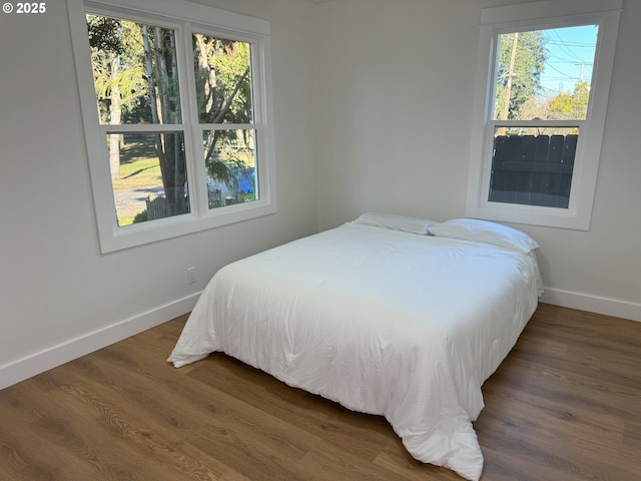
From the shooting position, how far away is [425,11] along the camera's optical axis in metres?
3.57

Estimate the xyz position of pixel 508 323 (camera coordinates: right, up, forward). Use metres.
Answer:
(1.04, -0.46, 2.42)

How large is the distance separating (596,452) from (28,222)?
3046 millimetres

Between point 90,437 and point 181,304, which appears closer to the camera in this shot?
point 90,437

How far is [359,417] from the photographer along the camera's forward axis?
217 cm

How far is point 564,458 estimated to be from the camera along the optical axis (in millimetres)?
1883

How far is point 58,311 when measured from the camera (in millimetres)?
2613

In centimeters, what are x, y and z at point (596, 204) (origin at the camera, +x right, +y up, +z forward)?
(201, 26, 318)

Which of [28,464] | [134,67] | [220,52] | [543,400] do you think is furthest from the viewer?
[220,52]

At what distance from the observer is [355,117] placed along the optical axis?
4.14m

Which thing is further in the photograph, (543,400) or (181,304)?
(181,304)

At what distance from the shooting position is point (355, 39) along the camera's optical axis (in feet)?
13.1

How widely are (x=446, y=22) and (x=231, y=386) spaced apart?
10.4ft

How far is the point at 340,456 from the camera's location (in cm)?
191

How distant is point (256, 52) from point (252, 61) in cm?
8

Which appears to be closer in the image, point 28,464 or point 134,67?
point 28,464

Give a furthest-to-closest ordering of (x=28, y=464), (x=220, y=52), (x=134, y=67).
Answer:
1. (x=220, y=52)
2. (x=134, y=67)
3. (x=28, y=464)

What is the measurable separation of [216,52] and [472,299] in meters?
2.64

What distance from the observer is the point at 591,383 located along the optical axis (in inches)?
95.5

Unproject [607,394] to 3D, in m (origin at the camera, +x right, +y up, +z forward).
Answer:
(1.53, -0.82, 2.33)

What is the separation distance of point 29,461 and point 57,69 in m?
1.99

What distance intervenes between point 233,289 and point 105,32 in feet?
5.85

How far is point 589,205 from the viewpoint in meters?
3.20
